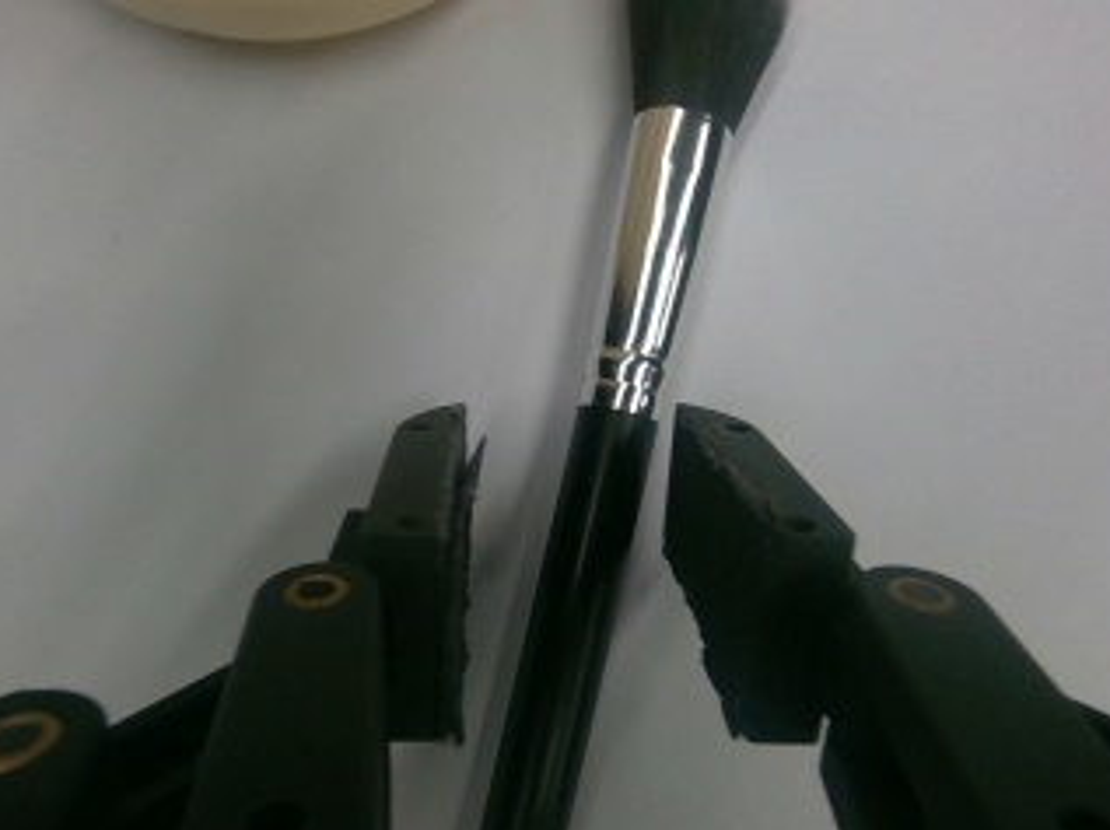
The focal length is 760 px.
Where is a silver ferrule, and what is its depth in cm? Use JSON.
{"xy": [681, 134], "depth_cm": 9.9}
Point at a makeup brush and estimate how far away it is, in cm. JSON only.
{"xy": [702, 40], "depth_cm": 9.8}
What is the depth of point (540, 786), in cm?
9.1
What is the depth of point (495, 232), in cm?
12.3
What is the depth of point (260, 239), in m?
0.12
